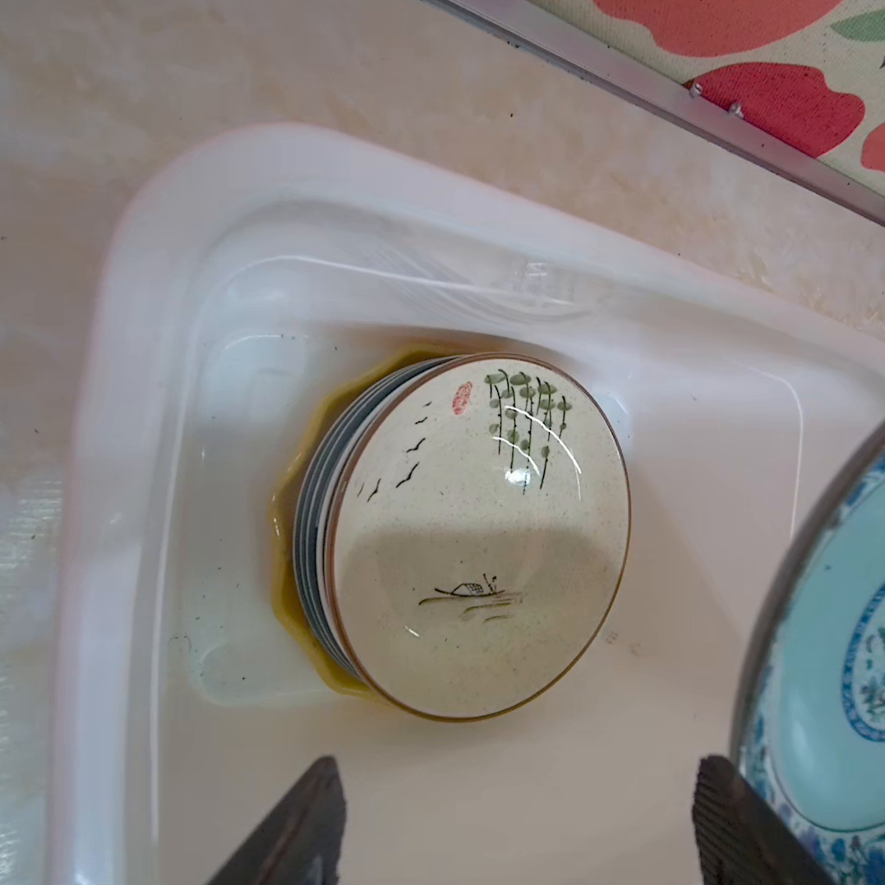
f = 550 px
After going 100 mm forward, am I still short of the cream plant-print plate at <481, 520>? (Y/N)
Y
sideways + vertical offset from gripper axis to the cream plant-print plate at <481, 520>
Left 23 mm / down 71 mm
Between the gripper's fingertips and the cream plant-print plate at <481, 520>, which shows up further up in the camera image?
The cream plant-print plate at <481, 520>
